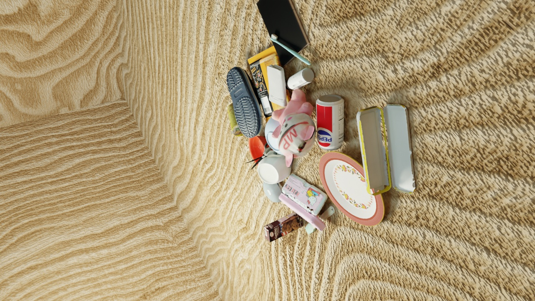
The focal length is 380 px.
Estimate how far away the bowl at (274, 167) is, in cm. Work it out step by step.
Edge pixels: (284, 157), (261, 180)
Physical span across the line of sight ≈ 11.2 cm
Span in pixels = √((284 - 261)² + (180 - 157)²) = 33 px
Depth = focal length · physical span / span in pixels = 380 · 11.2 / 33 = 129.0 cm
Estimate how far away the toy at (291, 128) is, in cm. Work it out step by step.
Edge pixels: (292, 91), (292, 160)
Physical span across the line of sight ≈ 18.9 cm
Span in pixels = 160 - 91 = 69 px
Depth = focal length · physical span / span in pixels = 380 · 18.9 / 69 = 104.1 cm
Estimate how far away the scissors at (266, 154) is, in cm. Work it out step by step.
Edge pixels: (251, 168), (272, 148)
Physical span across the line of sight ≈ 9.8 cm
Span in pixels = √((272 - 251)² + (168 - 148)²) = 29 px
Depth = focal length · physical span / span in pixels = 380 · 9.8 / 29 = 128.4 cm
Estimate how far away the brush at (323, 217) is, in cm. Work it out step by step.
Edge pixels: (305, 231), (334, 209)
Physical span across the line of sight ≈ 11.9 cm
Span in pixels = √((334 - 305)² + (231 - 209)²) = 36 px
Depth = focal length · physical span / span in pixels = 380 · 11.9 / 36 = 125.6 cm
